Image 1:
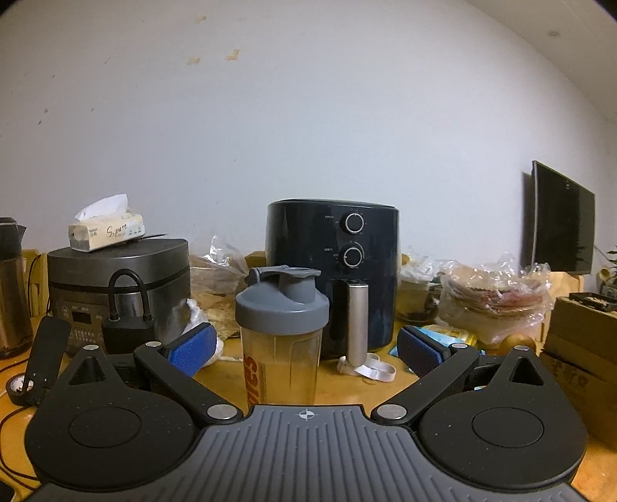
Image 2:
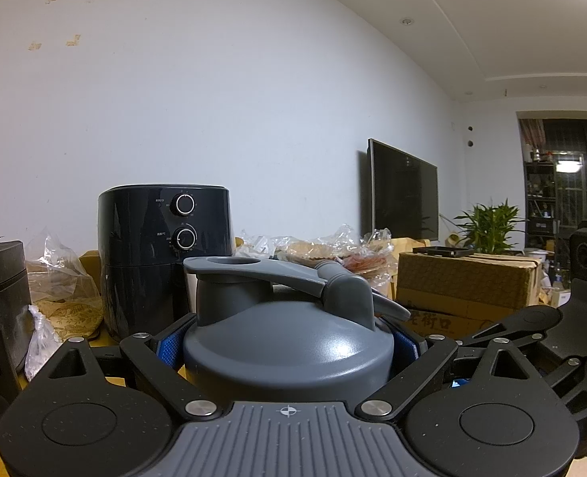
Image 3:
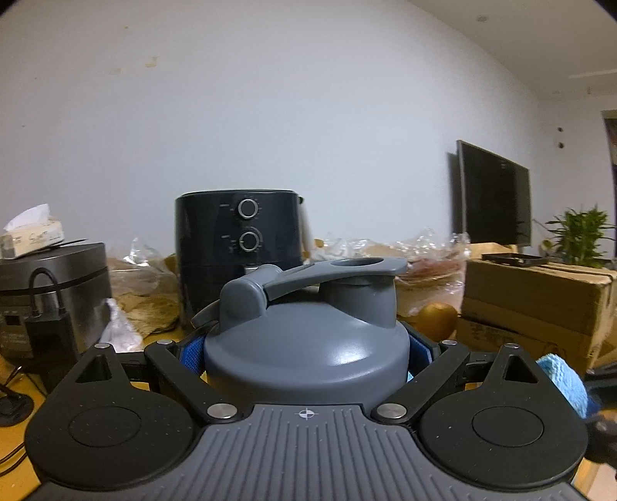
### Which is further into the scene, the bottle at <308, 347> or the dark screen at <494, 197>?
My answer is the dark screen.

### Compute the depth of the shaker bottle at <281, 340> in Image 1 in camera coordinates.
Its depth is about 10.0 inches.

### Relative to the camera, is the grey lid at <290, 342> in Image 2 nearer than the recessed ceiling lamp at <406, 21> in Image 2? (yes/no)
Yes.

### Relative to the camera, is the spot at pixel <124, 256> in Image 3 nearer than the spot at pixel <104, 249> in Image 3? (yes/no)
No.

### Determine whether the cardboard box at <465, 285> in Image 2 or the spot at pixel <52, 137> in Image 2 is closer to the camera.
The cardboard box at <465, 285> in Image 2 is nearer the lens.

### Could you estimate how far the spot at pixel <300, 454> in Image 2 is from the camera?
It's 1.8 inches away.

